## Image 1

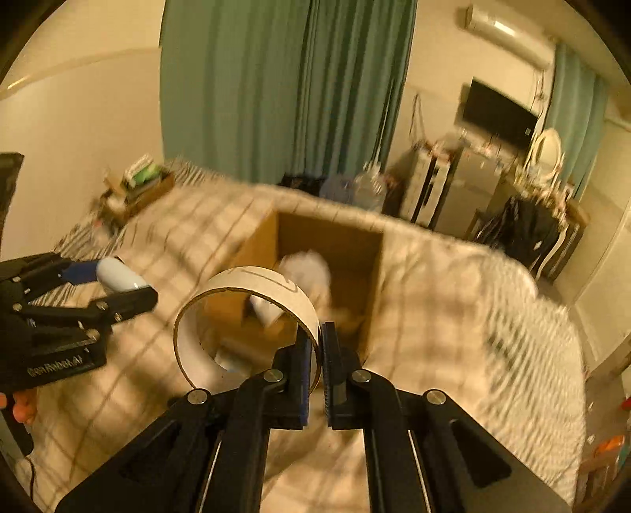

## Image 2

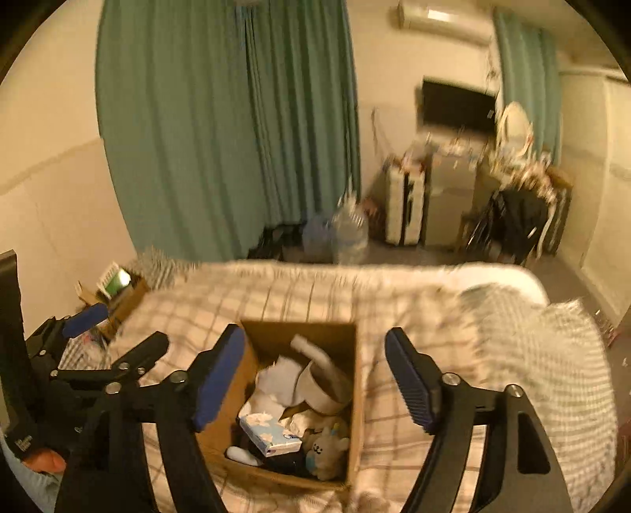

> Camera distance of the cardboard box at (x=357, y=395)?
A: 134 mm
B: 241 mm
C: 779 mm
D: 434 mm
B
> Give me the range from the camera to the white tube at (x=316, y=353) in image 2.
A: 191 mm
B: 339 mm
B
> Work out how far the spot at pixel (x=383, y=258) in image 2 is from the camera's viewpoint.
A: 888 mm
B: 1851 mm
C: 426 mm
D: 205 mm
B
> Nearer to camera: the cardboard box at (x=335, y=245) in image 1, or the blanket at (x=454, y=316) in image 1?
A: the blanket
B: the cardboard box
A
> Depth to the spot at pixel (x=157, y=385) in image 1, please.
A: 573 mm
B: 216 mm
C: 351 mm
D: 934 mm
B
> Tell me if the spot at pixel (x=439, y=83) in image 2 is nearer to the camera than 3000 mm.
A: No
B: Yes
B
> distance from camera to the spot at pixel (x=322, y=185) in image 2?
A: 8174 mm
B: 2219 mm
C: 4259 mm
B
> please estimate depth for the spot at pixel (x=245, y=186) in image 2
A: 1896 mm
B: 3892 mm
A
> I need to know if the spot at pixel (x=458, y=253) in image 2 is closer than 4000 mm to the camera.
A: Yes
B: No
A
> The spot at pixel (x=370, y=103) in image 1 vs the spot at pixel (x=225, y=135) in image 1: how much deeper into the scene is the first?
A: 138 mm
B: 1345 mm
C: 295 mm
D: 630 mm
D
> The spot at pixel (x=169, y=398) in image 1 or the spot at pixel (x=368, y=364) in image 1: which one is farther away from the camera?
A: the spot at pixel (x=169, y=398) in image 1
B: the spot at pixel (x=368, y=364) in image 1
B
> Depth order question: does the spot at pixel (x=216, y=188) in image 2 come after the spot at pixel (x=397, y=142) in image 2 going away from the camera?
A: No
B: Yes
A
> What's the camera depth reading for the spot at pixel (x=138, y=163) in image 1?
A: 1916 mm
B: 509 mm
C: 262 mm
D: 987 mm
B
